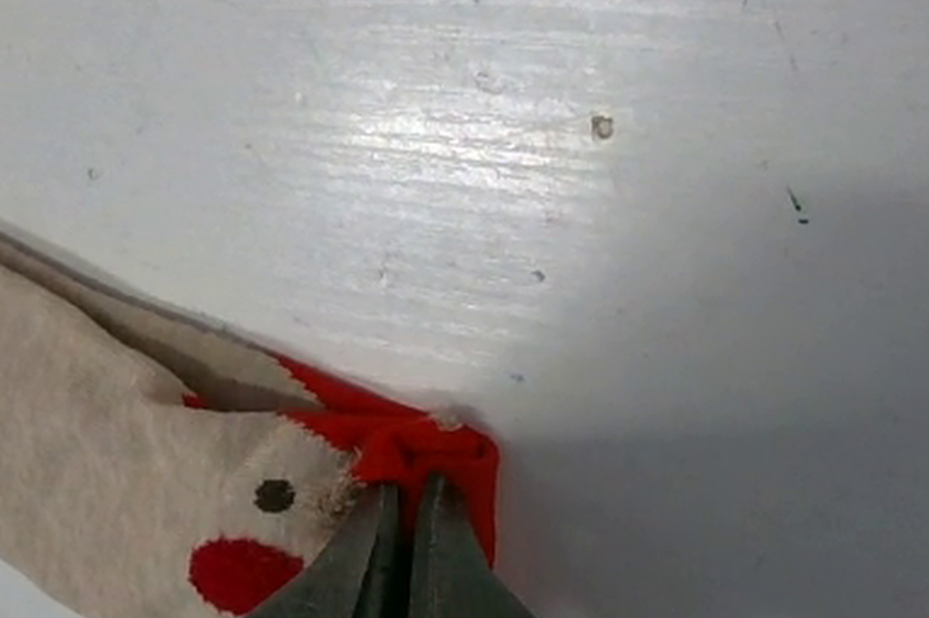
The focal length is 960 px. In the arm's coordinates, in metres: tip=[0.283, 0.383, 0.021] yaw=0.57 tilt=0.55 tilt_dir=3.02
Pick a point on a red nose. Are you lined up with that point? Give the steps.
Red nose: at (238, 573)
Spot straight below the gripper: (440, 476)
Gap right in the picture: about -0.032 m
Gap up in the picture: about -0.021 m
Picture right, in the arm's axes = (cos(yaw), sin(yaw)) = (cos(0.57), sin(0.57)) = (0.842, 0.540)
Picture up, in the arm's axes = (-sin(yaw), cos(yaw)) = (-0.540, 0.842)
Move = gap right * picture right + gap up * picture up = -0.032 * (0.842, 0.540) + (-0.021) * (-0.540, 0.842) = (-0.016, -0.035) m
Target = tip + move = (0.283, 0.383) + (-0.016, -0.035) = (0.267, 0.348) m
Length of the move = sqrt((-0.016)^2 + (-0.035)^2) = 0.038 m
Lined up (within 0.02 m)? 0.038 >= 0.02, so no
